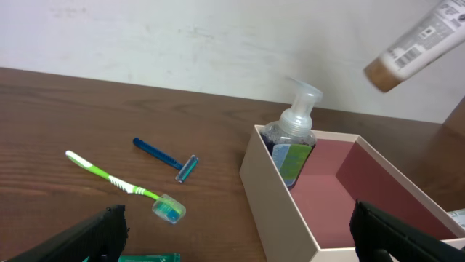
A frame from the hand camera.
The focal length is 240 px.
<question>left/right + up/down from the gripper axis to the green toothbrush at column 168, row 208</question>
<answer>8.0 centimeters left; 13.8 centimeters down</answer>
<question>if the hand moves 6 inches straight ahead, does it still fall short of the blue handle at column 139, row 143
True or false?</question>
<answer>true</answer>
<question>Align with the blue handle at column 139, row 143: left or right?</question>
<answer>left</answer>
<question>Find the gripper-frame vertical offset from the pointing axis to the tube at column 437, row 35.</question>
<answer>5.3 centimeters up</answer>
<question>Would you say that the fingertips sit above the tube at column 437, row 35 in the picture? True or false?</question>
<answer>false</answer>
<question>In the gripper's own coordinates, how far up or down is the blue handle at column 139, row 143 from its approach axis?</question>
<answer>11.1 centimeters down</answer>
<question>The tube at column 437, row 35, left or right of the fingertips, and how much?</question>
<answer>23.7 centimeters right</answer>
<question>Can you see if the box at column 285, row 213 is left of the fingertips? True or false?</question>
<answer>false</answer>
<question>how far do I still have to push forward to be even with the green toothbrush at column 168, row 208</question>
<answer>14.6 centimeters</answer>
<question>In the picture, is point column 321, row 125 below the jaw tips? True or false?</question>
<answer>false</answer>
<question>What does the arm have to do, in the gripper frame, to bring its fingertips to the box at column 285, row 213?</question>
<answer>5.4 centimeters right; 11.5 centimeters down; 11.5 centimeters forward</answer>
